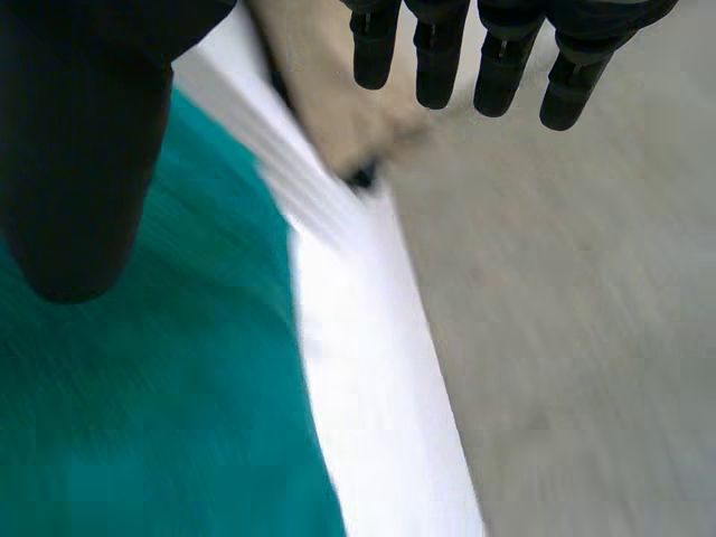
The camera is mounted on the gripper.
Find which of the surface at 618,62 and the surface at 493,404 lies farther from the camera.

surface at 618,62

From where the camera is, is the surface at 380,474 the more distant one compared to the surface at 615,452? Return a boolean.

False

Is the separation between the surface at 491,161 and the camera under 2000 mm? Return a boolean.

True

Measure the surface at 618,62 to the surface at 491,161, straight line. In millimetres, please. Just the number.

250

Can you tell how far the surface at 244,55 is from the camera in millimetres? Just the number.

423

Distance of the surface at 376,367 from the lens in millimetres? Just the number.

423

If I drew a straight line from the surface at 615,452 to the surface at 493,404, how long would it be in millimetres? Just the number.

152

